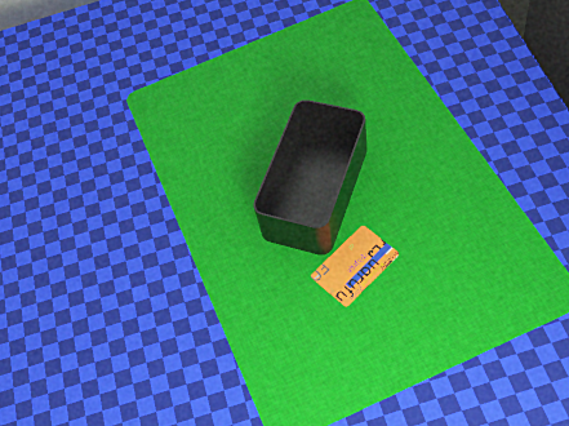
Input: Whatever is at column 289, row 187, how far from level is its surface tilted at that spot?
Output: 1°
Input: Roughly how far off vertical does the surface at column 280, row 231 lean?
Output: 0°
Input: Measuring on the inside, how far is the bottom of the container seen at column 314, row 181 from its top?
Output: 60 millimeters
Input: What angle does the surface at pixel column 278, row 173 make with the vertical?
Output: 1°
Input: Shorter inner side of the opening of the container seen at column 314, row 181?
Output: 82 millimeters
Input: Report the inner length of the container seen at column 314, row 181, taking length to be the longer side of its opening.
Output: 156 millimeters
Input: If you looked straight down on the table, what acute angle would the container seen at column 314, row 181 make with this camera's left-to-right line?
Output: 71°
